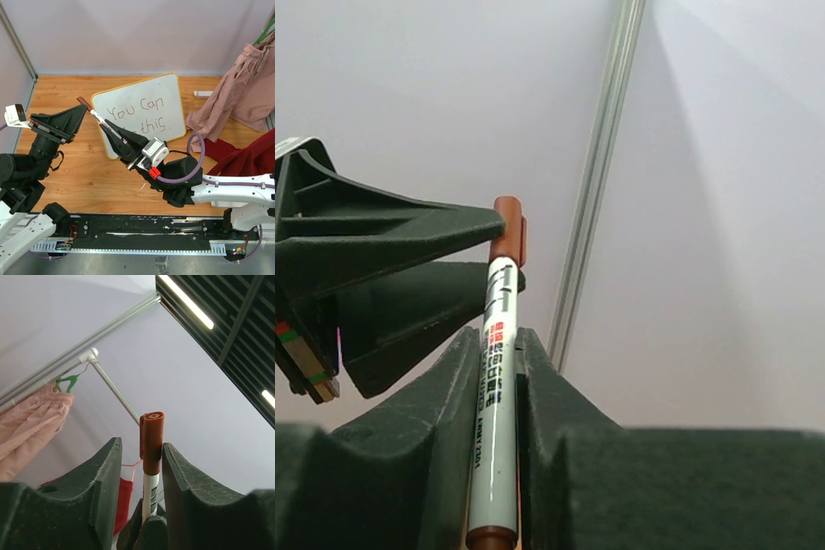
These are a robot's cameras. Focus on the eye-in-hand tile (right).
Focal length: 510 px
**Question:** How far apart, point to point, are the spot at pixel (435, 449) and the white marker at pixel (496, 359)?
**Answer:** 61 millimetres

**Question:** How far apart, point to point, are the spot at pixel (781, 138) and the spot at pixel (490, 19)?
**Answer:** 436 millimetres

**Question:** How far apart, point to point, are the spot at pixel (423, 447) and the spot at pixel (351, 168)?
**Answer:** 614 millimetres

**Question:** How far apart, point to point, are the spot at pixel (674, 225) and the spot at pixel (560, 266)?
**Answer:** 217 millimetres

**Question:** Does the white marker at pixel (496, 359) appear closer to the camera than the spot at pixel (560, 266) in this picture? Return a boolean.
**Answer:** True

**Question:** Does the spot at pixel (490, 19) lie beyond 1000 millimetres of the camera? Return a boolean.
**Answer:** False

